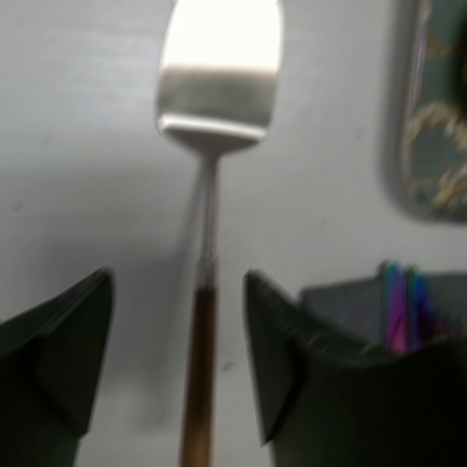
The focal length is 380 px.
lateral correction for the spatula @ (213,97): right
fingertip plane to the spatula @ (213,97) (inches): 4
